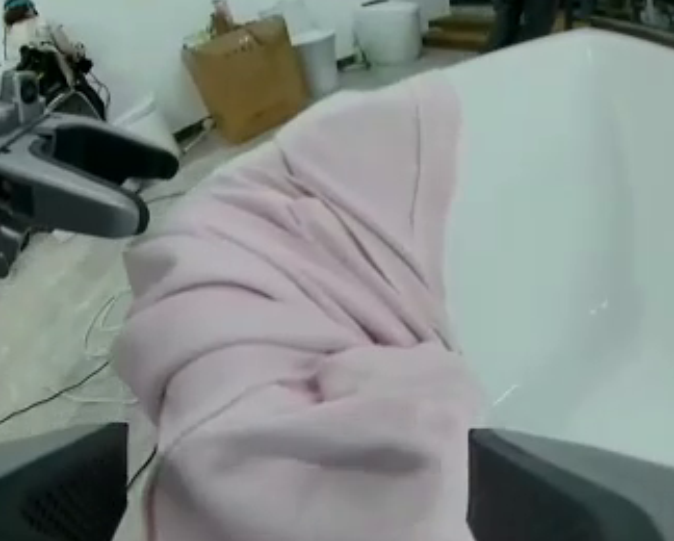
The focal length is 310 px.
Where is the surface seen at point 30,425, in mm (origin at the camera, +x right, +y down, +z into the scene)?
(-1105, 577, 751)

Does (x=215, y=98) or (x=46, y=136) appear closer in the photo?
(x=46, y=136)

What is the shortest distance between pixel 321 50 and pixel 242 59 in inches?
25.54

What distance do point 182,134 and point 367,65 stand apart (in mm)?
1705

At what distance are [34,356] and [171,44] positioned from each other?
7.603ft

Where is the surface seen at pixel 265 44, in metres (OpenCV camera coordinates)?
(-0.385, -1.335, 1.588)

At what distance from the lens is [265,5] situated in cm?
203.3

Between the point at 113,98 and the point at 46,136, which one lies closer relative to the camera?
the point at 46,136

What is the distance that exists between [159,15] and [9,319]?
231.4cm

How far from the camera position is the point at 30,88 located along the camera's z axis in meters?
0.136

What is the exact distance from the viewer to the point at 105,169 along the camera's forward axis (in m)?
0.203

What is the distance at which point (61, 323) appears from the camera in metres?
1.087

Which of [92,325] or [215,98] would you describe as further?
[215,98]

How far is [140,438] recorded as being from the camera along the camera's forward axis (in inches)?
28.16

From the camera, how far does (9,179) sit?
0.120m

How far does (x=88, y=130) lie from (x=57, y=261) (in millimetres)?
1975

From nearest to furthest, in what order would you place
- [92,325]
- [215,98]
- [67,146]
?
1. [67,146]
2. [92,325]
3. [215,98]

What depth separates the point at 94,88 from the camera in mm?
1458

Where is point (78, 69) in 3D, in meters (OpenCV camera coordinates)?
(-1.499, -1.234, 1.308)

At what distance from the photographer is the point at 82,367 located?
906mm

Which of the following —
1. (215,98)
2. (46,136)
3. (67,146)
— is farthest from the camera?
(215,98)

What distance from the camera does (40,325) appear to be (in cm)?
110.1

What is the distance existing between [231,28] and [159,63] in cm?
74.1
